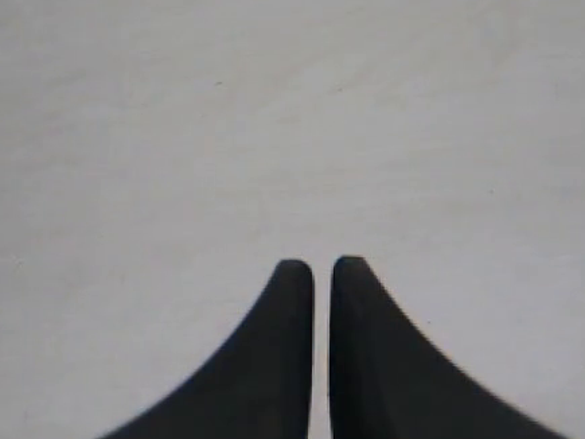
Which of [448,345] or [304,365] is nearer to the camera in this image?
[304,365]

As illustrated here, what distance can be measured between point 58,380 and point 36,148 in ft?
0.364

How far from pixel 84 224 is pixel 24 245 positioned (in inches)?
1.10

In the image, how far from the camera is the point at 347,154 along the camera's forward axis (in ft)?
0.948

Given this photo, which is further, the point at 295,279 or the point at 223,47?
the point at 223,47

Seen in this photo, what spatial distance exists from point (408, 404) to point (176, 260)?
8.81 inches

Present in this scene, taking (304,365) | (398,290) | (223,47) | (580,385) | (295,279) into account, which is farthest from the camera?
(223,47)

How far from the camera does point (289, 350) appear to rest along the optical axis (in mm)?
85

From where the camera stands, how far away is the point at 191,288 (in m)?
0.281

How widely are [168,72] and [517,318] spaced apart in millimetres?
195

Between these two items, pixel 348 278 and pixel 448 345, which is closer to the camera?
pixel 348 278

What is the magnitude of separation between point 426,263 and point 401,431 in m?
0.205

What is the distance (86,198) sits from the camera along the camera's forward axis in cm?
30.6

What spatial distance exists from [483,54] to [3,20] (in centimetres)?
25.3

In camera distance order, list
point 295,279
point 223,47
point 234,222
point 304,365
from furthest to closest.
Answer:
point 223,47 > point 234,222 > point 295,279 > point 304,365

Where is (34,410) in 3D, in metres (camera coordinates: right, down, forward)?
(-0.102, 0.075, 0.275)

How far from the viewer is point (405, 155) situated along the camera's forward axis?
0.932 ft

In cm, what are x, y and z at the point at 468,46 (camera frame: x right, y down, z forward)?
(8.1, -7.9, 29.7)

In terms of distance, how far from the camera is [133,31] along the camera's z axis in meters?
0.336

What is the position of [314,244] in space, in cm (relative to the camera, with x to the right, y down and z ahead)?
(0.9, 1.0, 27.8)

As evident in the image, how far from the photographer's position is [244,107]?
307mm

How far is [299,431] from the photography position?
0.068 metres

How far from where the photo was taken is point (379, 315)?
0.094 meters
